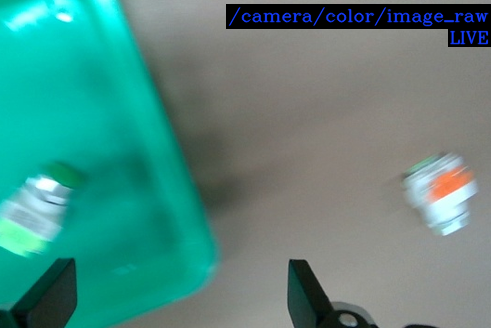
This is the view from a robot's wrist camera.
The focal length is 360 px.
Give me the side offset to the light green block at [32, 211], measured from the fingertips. Left: 0.109 metres
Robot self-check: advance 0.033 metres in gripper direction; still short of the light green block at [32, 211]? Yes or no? Yes
